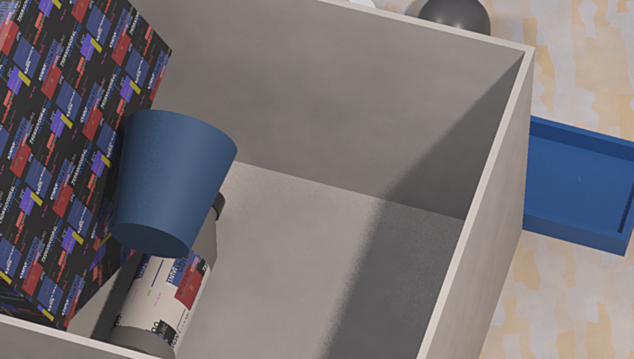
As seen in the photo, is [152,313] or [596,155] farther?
[596,155]

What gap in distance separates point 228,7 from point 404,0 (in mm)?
271

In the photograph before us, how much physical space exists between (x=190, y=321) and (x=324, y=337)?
96 millimetres

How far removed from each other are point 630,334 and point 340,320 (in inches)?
8.05

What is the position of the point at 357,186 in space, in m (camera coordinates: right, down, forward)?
(0.030, 0.005, 1.921)

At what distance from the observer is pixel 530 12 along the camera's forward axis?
2022 millimetres

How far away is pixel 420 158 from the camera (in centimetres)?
186.6

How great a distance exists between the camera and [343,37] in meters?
1.778

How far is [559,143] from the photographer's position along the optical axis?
194.8cm

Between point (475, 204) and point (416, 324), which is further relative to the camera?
point (416, 324)

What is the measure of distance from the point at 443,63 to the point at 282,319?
23.1 cm

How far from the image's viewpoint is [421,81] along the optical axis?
1790mm

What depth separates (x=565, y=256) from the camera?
1896 millimetres

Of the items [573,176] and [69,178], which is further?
[573,176]

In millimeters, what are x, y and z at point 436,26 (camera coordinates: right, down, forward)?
(79, -101, 1739)

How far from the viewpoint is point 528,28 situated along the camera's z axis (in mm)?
2013

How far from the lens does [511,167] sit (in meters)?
1.763
